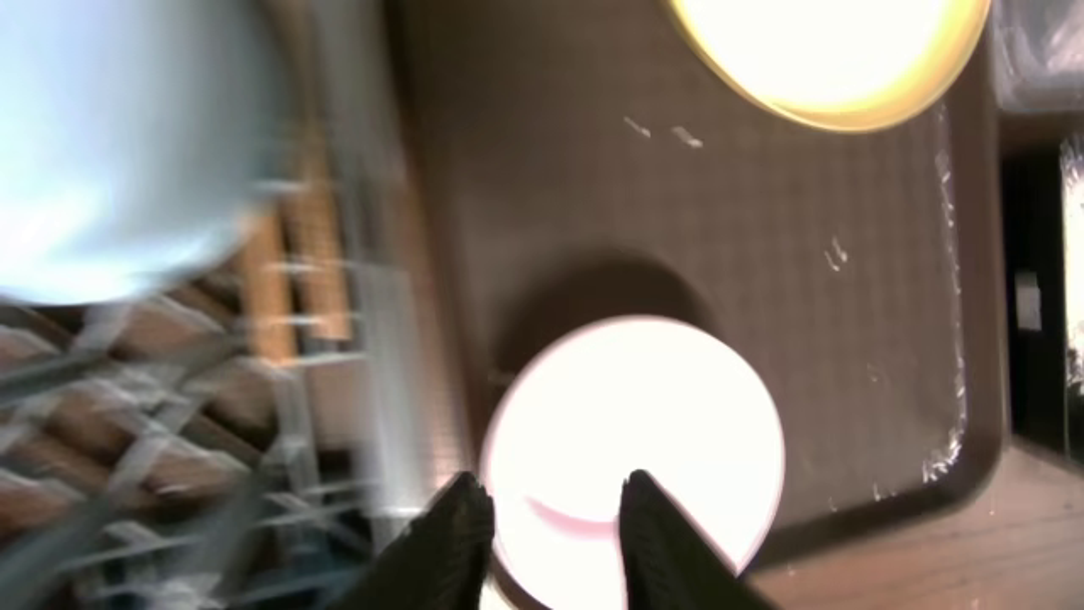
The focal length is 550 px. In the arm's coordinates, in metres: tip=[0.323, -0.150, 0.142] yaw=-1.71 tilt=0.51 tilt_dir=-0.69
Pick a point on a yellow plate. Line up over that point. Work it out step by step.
Yellow plate: at (844, 65)
Spot straight below the gripper: (449, 374)
Offset right in the image ≈ 0.195 m
Offset up in the image ≈ 0.150 m
Image right, in the arm's axes = (cos(yaw), sin(yaw)) = (cos(-1.71), sin(-1.71)) = (-0.139, -0.990)
Image up, in the arm's axes = (-sin(yaw), cos(yaw)) = (0.990, -0.139)
Move = offset right * image right + offset up * image up = 0.195 * (-0.139, -0.990) + 0.150 * (0.990, -0.139) = (0.121, -0.214) m
Goal = tip + move = (0.323, -0.150) + (0.121, -0.214) = (0.444, -0.364) m
Distance to move = sqrt(0.121^2 + (-0.214)^2) = 0.246 m
Lined up to begin with (within 0.02 m)? 0.246 >= 0.02, so no
